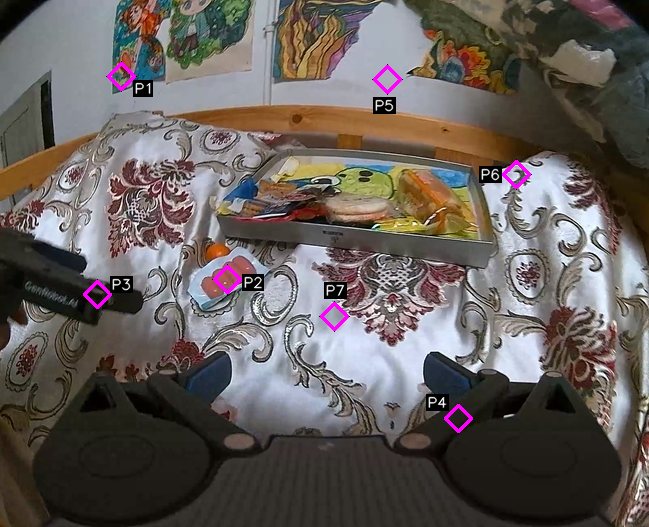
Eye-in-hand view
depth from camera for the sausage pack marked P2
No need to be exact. 323 millimeters
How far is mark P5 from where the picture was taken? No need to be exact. 501 millimeters
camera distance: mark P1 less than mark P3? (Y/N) N
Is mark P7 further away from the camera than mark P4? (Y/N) Y
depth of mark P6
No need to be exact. 392 millimeters
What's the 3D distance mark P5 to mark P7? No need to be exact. 499 millimeters
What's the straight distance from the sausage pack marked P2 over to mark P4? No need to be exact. 299 millimeters
